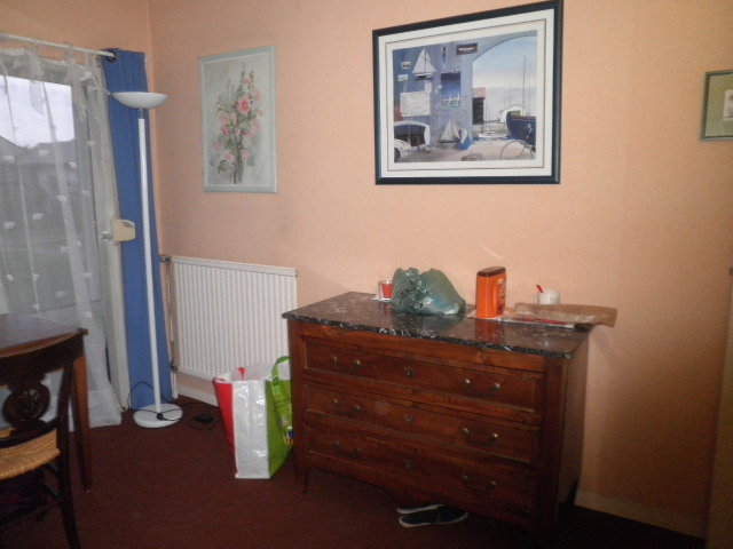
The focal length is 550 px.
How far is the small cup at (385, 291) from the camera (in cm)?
263.1
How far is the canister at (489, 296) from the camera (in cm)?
233.4
